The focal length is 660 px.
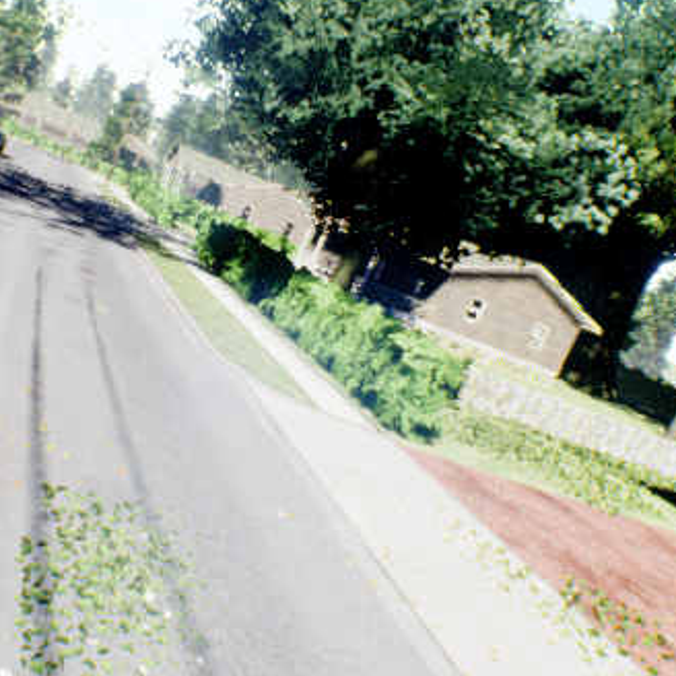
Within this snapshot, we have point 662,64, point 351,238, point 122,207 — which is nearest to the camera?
point 351,238

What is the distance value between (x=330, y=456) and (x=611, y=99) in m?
43.4

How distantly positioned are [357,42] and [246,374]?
934 centimetres

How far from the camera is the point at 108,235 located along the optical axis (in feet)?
85.1

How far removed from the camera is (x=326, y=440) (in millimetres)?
12054

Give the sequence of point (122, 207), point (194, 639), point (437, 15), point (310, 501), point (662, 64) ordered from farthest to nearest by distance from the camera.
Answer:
point (662, 64) → point (122, 207) → point (437, 15) → point (310, 501) → point (194, 639)

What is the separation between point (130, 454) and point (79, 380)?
2075mm

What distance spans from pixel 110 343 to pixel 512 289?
34.1 meters

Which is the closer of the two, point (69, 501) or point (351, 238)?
point (69, 501)

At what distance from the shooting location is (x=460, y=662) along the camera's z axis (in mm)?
7084

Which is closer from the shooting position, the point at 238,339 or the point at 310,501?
the point at 310,501

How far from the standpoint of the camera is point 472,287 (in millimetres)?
41269

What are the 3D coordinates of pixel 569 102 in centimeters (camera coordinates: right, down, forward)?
(1529, -1623, 4701)

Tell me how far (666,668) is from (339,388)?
845cm

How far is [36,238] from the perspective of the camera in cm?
1844

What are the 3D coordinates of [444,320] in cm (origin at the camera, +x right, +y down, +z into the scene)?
(593, -125, 4116)

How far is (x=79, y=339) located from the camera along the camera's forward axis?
436 inches

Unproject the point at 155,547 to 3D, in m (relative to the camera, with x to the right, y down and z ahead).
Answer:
(-1.74, 1.95, 6.22)

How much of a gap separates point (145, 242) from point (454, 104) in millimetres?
17549

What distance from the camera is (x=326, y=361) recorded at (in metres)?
18.3

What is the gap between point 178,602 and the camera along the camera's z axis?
18.6 ft

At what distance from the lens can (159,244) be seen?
98.6ft
